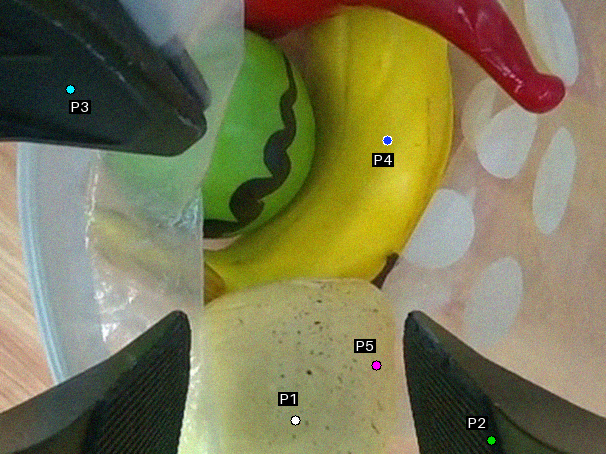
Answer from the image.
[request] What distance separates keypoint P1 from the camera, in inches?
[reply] 6.3
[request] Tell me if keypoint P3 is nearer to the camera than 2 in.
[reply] no
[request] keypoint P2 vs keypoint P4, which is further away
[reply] keypoint P4
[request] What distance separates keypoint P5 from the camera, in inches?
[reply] 6.9
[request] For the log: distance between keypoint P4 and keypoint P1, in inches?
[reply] 3.6
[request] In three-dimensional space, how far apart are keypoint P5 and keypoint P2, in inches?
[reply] 3.7
